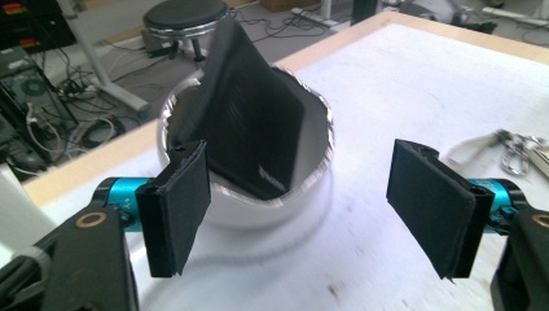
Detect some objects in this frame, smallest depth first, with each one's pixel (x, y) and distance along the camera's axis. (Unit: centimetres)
white bowl: [231, 206], 18.0 cm
black round stool: [174, 21], 94.7 cm
black computer tower: [33, 113], 120.3 cm
black box: [39, 33], 200.4 cm

